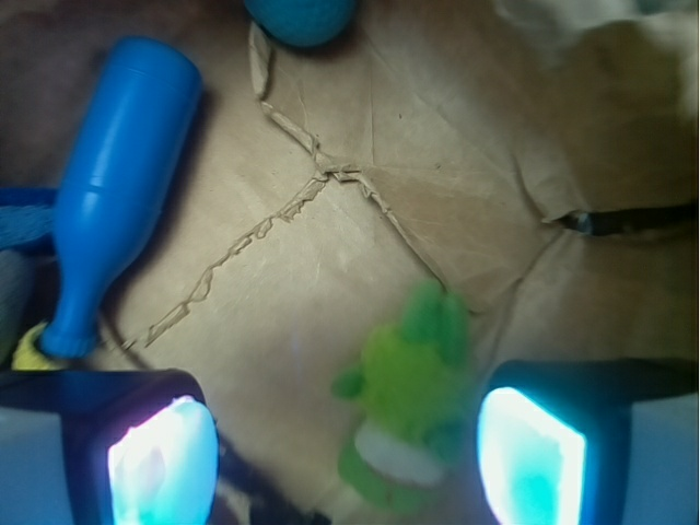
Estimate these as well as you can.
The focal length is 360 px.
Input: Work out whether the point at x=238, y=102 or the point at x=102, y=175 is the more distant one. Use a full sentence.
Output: Looking at the point at x=238, y=102 and the point at x=102, y=175, the one further back is the point at x=238, y=102.
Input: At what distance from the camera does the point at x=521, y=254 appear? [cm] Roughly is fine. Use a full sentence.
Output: The estimated depth of the point at x=521, y=254 from the camera is 14 cm.
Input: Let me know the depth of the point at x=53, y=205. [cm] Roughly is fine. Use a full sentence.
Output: The depth of the point at x=53, y=205 is 12 cm.
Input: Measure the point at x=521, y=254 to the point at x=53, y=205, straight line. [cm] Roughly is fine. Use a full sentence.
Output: The distance from the point at x=521, y=254 to the point at x=53, y=205 is 17 cm.
